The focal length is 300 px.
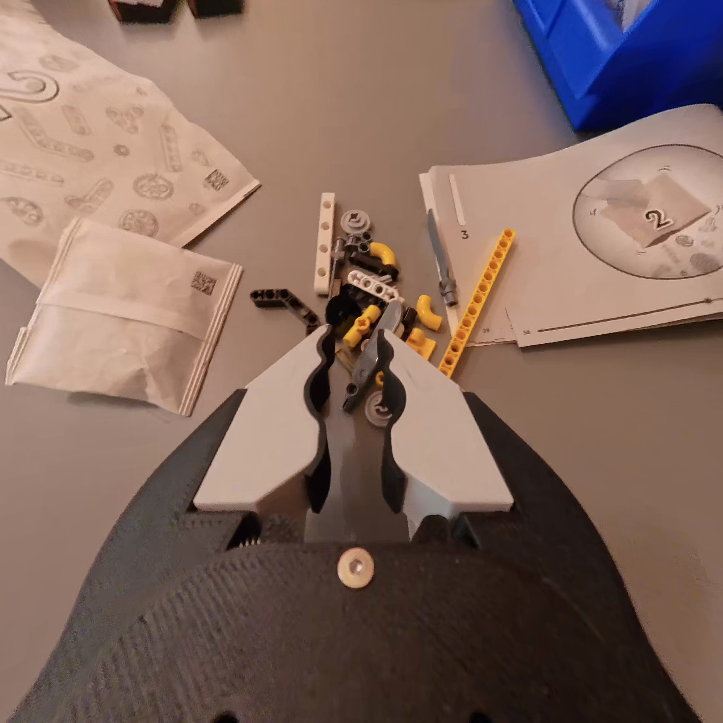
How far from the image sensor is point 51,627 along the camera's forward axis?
131mm

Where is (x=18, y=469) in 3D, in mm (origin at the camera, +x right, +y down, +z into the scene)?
(-170, 53, 150)

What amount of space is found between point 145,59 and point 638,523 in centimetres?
44.5

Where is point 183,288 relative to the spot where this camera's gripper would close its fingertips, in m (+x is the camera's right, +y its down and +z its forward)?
(-0.096, -0.025, 0.012)

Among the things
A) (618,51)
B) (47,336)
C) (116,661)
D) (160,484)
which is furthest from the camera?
(618,51)

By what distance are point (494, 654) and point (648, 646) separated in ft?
0.082

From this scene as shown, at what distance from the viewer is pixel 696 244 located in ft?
0.542

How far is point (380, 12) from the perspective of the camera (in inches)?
10.14

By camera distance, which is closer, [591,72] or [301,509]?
[301,509]

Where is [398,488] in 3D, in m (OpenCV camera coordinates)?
(0.009, 0.030, 0.073)

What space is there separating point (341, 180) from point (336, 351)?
12.4 centimetres

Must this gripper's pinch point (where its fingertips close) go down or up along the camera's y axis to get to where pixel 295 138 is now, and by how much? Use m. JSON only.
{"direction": "up", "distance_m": 0.144}

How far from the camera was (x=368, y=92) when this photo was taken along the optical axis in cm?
23.0

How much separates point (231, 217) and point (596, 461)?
25.2 centimetres

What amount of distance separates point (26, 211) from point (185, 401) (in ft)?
0.413

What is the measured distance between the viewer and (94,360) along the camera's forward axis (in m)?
0.144

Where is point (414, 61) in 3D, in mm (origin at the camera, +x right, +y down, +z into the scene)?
(42, -237, 240)

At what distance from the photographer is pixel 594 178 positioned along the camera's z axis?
0.189m

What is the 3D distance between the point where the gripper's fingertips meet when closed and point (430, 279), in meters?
0.063

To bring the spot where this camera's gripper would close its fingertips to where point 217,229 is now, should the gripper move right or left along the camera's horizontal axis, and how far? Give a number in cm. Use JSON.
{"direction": "left", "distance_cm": 9.2}

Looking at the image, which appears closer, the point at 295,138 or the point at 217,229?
the point at 217,229

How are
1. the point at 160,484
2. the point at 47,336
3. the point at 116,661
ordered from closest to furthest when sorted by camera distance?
the point at 116,661
the point at 160,484
the point at 47,336

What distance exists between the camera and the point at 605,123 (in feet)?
0.701

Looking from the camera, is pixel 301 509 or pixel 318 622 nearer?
pixel 318 622

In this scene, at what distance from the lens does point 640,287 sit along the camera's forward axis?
0.542 ft

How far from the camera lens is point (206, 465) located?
0.071 meters

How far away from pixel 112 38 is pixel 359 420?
36.2cm
